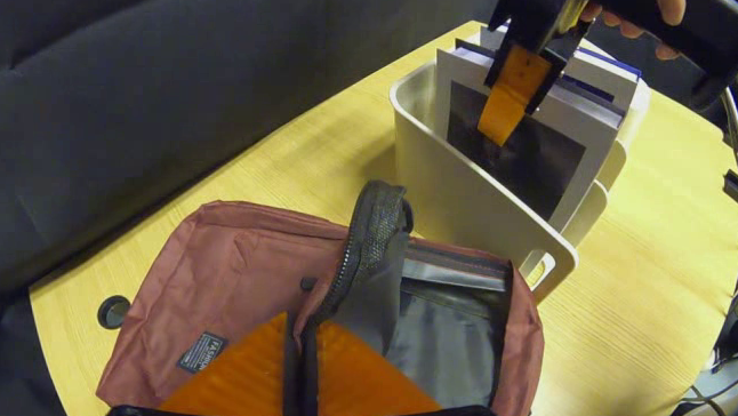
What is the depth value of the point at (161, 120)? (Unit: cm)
About 34.6 cm
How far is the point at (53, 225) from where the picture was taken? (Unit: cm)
About 31.3 cm
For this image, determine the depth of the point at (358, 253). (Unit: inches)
About 5.8 in
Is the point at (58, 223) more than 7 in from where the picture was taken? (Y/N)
Y
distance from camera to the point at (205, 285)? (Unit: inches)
About 12.9 in
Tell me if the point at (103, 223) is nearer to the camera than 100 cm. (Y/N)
Y
